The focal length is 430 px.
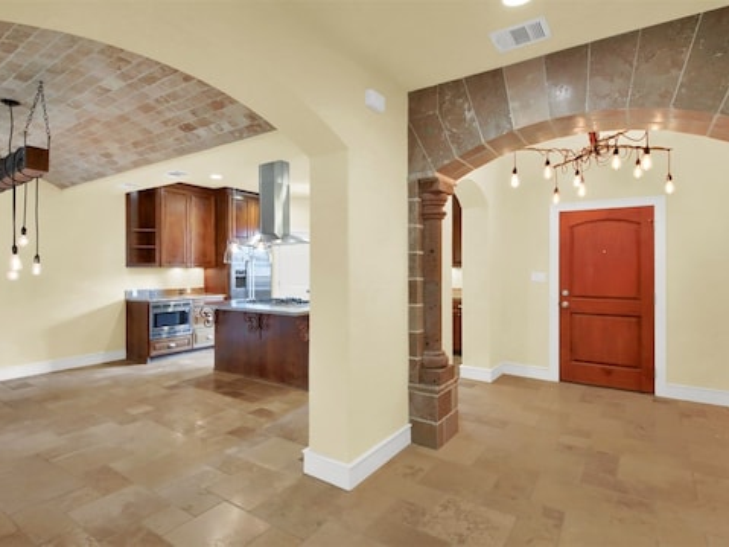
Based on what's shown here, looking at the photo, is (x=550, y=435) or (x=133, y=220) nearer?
(x=550, y=435)

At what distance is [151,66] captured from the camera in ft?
9.19

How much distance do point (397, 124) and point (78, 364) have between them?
5658 millimetres

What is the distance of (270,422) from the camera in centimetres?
381

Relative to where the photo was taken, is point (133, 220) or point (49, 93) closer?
point (49, 93)

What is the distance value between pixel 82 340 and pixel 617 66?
22.6 ft

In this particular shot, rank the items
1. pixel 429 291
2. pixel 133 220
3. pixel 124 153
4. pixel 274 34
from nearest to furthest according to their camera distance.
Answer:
pixel 274 34 < pixel 429 291 < pixel 124 153 < pixel 133 220

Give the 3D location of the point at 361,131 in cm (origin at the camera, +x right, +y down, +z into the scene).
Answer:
(-2, -94, 285)

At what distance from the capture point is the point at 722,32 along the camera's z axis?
7.80ft

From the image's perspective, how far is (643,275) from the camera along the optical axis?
15.9ft

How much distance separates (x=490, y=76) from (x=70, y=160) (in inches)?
179

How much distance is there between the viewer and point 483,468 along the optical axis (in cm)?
301

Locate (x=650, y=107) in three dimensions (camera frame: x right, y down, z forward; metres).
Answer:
(1.63, -0.95, 2.56)

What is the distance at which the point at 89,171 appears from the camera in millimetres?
5038

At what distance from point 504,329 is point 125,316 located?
5.62 metres

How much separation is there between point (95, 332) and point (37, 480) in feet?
13.0

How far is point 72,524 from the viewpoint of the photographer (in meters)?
2.26

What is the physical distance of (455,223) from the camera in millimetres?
6674

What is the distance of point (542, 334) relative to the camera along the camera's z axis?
17.9 feet

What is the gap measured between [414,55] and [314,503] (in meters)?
2.84

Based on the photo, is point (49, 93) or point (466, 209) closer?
point (49, 93)

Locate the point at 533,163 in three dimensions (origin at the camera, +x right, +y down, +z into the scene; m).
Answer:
(2.00, -1.31, 5.27)

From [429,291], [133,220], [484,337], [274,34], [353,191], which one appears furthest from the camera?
[133,220]
